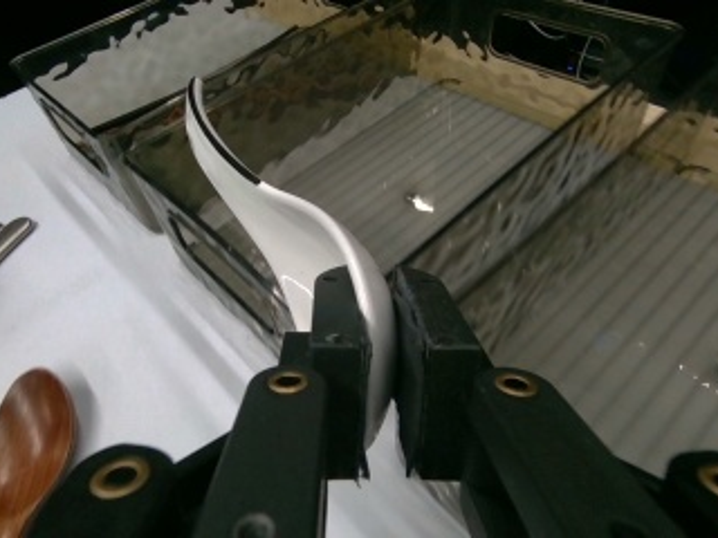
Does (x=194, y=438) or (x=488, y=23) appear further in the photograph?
(x=488, y=23)

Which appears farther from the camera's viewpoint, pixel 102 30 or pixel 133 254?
pixel 102 30

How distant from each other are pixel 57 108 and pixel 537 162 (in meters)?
0.27

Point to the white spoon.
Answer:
(288, 225)

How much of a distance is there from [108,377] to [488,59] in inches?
12.76

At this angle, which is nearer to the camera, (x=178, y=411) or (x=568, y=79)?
(x=178, y=411)

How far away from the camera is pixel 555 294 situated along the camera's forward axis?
0.25m

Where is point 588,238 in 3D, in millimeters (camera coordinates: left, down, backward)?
(-111, -15, -244)

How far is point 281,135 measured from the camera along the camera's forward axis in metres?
0.30

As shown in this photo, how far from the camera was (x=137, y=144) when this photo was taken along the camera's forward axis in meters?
0.26

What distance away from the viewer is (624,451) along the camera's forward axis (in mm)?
200

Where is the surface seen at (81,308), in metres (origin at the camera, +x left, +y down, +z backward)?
(0.162, 0.023, -0.273)

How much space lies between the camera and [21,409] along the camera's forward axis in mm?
209

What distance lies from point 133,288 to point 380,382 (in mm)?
237

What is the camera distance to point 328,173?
328mm

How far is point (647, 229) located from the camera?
0.27 m

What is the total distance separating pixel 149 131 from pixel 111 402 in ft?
0.47

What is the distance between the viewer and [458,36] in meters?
0.36
